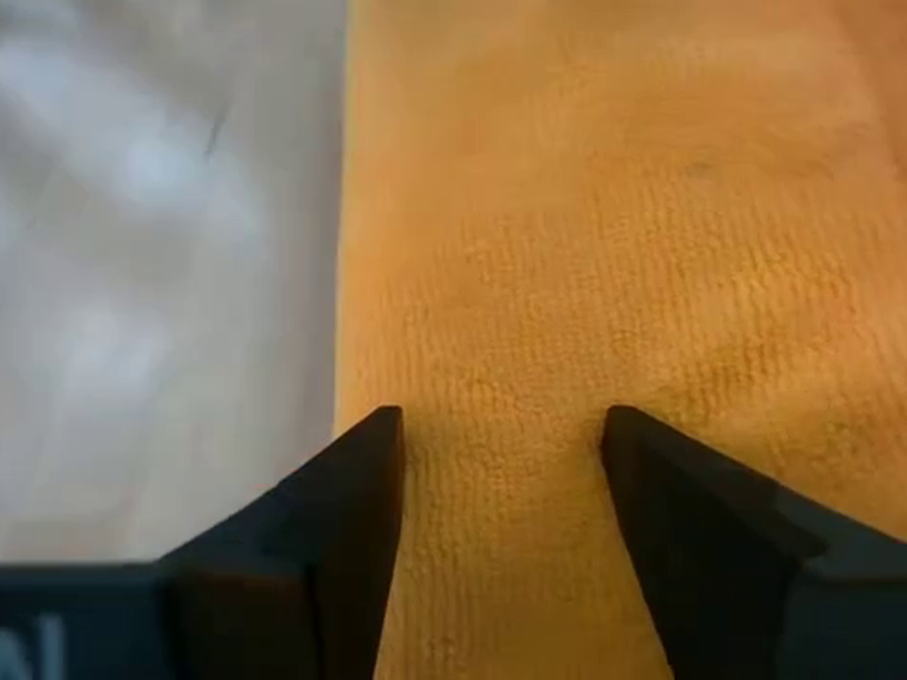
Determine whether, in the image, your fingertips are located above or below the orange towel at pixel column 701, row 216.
Below
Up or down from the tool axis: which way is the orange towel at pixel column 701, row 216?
Up
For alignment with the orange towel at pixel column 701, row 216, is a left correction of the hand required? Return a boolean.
False
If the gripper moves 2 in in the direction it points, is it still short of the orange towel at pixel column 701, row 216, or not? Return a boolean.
False
